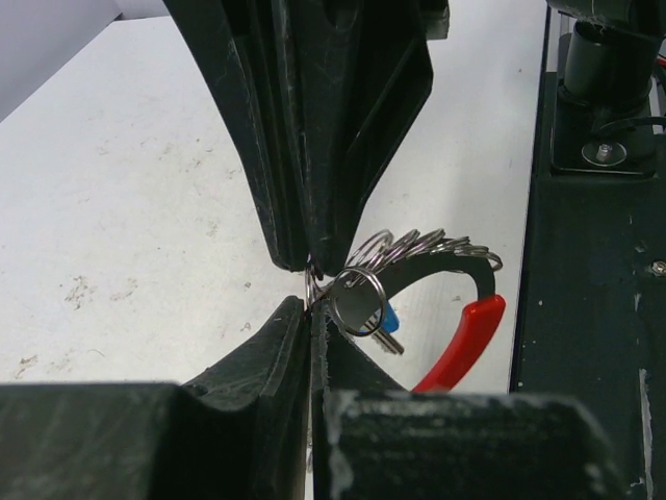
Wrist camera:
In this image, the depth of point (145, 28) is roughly 28.8in.
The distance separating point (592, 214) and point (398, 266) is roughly 9.4in.
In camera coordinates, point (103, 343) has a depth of 13.5in.
